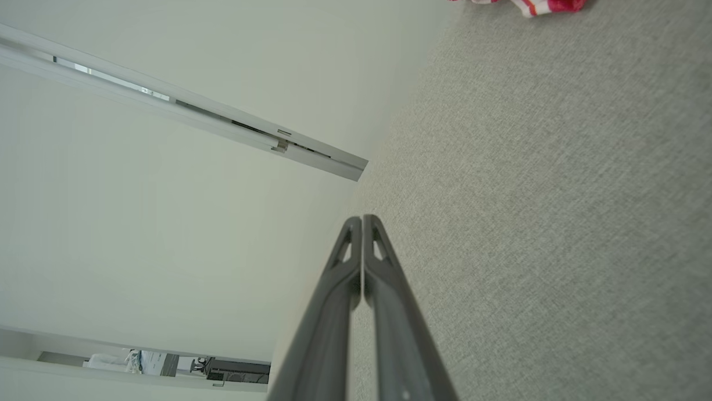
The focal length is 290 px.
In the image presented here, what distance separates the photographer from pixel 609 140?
13.7cm

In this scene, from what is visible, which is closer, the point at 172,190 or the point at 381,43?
the point at 381,43

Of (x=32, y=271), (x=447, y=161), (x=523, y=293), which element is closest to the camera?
(x=523, y=293)

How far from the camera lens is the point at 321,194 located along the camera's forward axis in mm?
839

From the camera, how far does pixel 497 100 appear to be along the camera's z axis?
0.215m

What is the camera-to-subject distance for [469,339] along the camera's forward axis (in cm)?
17.5

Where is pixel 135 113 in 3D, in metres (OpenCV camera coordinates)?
(-0.521, -0.206, 0.653)

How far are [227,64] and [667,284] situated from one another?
2.425 ft

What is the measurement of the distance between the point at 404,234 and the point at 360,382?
142mm

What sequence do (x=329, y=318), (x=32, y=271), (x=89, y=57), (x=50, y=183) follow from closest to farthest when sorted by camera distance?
(x=329, y=318) < (x=89, y=57) < (x=50, y=183) < (x=32, y=271)

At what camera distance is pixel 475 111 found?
0.766 feet

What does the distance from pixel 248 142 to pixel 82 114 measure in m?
0.380

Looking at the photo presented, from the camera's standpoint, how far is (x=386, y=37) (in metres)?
0.635

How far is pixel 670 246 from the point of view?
0.107 meters

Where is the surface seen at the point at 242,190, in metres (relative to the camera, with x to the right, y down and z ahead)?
(-0.321, -0.029, 0.799)

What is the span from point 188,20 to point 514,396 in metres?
0.765

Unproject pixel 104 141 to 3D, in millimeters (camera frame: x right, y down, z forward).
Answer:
(-619, -146, 676)

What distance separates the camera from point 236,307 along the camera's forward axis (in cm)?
105.1

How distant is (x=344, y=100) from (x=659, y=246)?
0.662 m

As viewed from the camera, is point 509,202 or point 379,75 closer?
point 509,202

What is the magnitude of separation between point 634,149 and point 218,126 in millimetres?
752

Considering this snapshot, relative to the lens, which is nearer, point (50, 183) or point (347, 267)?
point (347, 267)

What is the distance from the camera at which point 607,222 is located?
12.9 cm
